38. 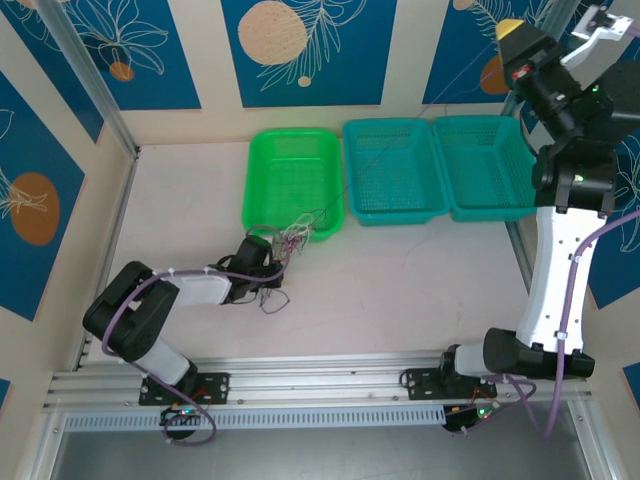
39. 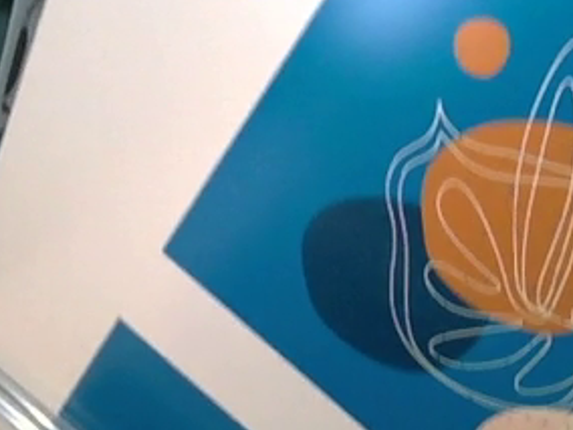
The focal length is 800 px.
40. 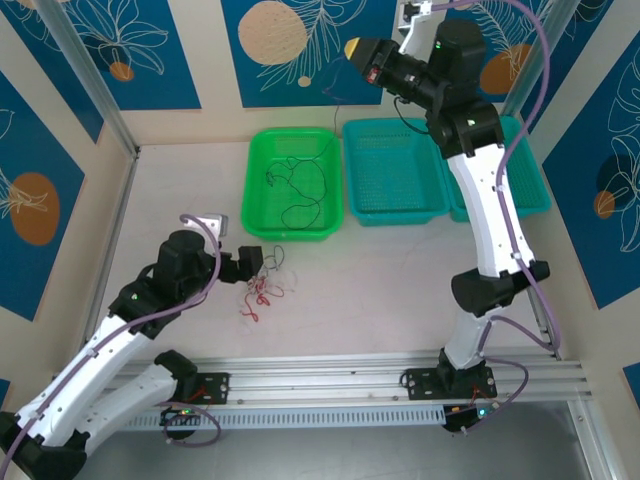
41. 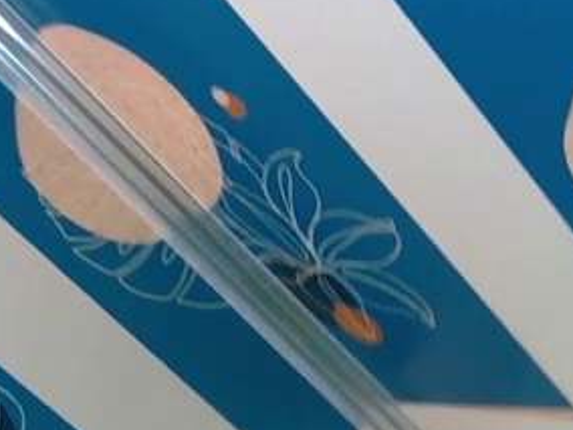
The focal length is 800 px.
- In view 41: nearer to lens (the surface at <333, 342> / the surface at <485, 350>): surface at <485, 350>
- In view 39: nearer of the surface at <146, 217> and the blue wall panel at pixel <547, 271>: blue wall panel at pixel <547, 271>
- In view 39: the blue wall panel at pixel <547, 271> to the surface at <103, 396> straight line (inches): 21.7
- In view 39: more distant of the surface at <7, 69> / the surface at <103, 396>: surface at <7, 69>
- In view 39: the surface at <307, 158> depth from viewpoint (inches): 23.3
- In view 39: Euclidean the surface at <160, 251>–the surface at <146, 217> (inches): 1.4
